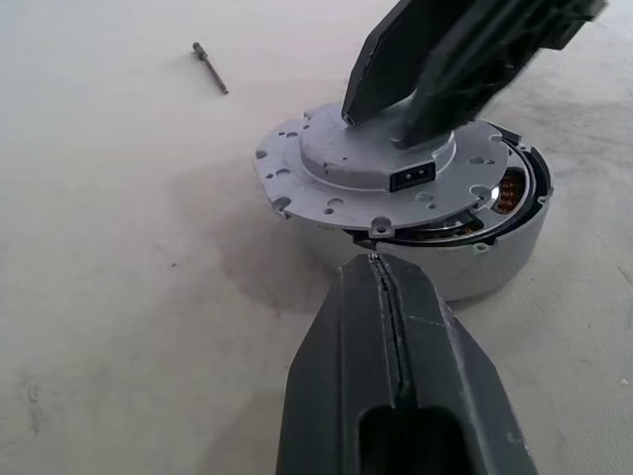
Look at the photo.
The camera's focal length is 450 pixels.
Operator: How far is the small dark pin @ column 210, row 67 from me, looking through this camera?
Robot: Around 30.9 cm
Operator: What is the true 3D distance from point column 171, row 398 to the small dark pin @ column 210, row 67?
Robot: Around 24.4 cm
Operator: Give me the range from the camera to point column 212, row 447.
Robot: Around 12.2 cm
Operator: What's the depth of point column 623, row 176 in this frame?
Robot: Around 20.5 cm
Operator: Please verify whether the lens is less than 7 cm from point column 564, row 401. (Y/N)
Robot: N
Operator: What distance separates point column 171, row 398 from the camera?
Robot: Around 13.3 cm
